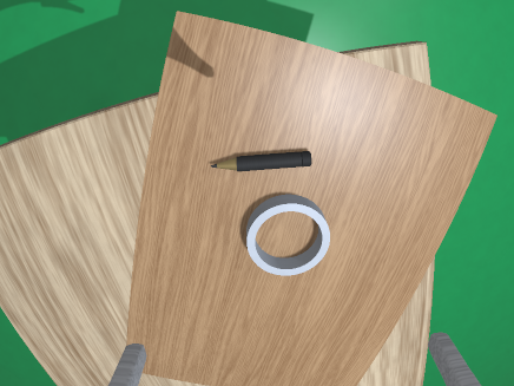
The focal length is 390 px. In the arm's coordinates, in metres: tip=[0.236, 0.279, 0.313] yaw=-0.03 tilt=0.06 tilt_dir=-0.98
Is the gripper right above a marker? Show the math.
Marker: at (267, 162)
Where the gripper would land: (257, 129)
Gap right in the picture ~ 0.010 m
Gap up in the picture ~ -0.032 m
Picture right, in the arm's axes = (cos(yaw), sin(yaw)) = (cos(-0.03), sin(-0.03)) = (1.000, -0.030)
Picture up, in the arm's axes = (-sin(yaw), cos(yaw)) = (0.030, 1.000)
Move = gap right * picture right + gap up * picture up = 0.010 * (1.000, -0.030) + (-0.032) * (0.030, 1.000) = (0.009, -0.032) m
New position = tip + move = (0.236, 0.279) + (0.009, -0.032) = (0.245, 0.247) m
Length of the move = sqrt(0.009**2 + (-0.032)**2) = 0.033 m
Lined up (within 0.02 m)? 0.033 >= 0.02, so no
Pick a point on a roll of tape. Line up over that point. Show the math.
Roll of tape: at (295, 261)
Where the gripper would land: (257, 129)
Gap right in the picture ~ 0.043 m
Gap up in the picture ~ -0.160 m
Picture right, in the arm's axes = (cos(yaw), sin(yaw)) = (cos(-0.03), sin(-0.03)) = (1.000, -0.030)
Picture up, in the arm's axes = (-sin(yaw), cos(yaw)) = (0.030, 1.000)
Move = gap right * picture right + gap up * picture up = 0.043 * (1.000, -0.030) + (-0.160) * (0.030, 1.000) = (0.038, -0.161) m
New position = tip + move = (0.236, 0.279) + (0.038, -0.161) = (0.274, 0.118) m
Length of the move = sqrt(0.038**2 + (-0.161)**2) = 0.165 m
Lined up already (within 0.02 m)? 0.165 >= 0.02, so no
